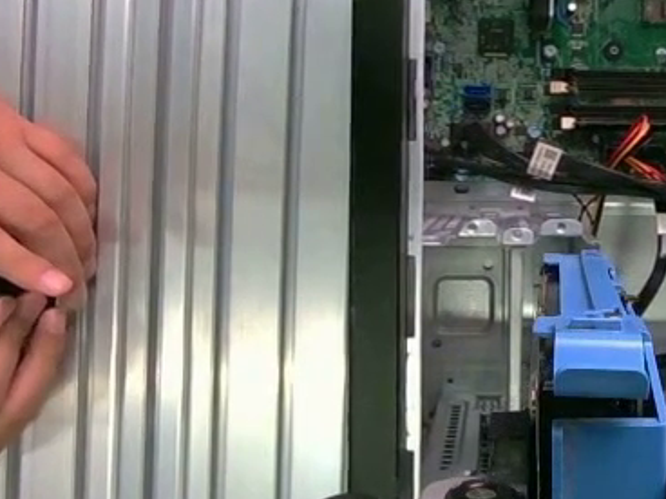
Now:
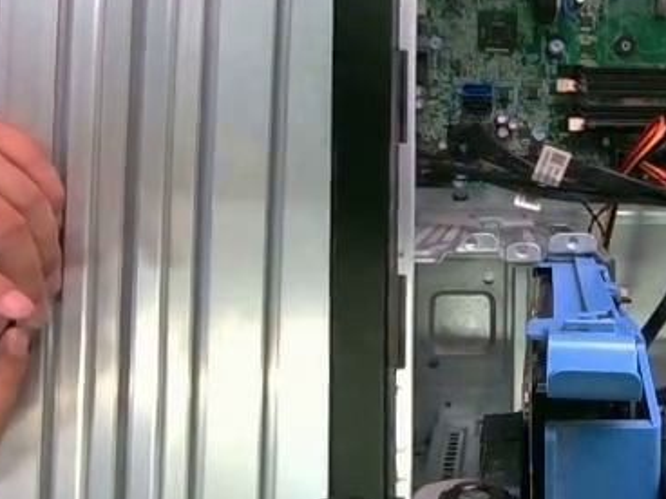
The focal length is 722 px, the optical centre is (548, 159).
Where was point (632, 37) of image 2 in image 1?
[620, 42]
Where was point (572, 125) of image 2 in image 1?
[565, 124]
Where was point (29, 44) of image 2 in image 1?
[65, 49]
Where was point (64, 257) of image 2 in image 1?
[98, 245]
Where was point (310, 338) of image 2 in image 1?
[323, 320]
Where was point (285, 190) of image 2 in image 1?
[300, 184]
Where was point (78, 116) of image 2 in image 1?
[110, 115]
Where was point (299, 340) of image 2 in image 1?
[313, 322]
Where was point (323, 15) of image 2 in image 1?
[335, 22]
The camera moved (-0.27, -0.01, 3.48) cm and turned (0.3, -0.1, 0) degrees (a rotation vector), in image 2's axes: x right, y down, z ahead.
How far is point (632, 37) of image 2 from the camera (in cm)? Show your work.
Same point in image 1: (620, 42)
Lens distortion: small
With the camera's turn undone = (620, 42) rotated by (-0.3, 0.1, 0) degrees = (621, 46)
Parallax in x = 621 - 632 = -11 px
Pixels from centre = 621 - 548 = 73 px
Depth = (focal length * move right - pixels from centre * move ahead) / parallax = (722 * (-0.27) - 73 * 3.48) / (-11) = (-194.94 - 254.04) / (-11) = -448.98 / (-11) = 40.8 cm
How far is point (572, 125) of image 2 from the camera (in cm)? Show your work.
Same point in image 1: (565, 124)
Lens distortion: small
With the camera's turn undone = (565, 124) rotated by (-0.3, 0.1, 0) degrees = (566, 128)
Parallax in x = 566 - 572 = -6 px, too small to triangulate
Estimated depth ≈ 37.3 cm
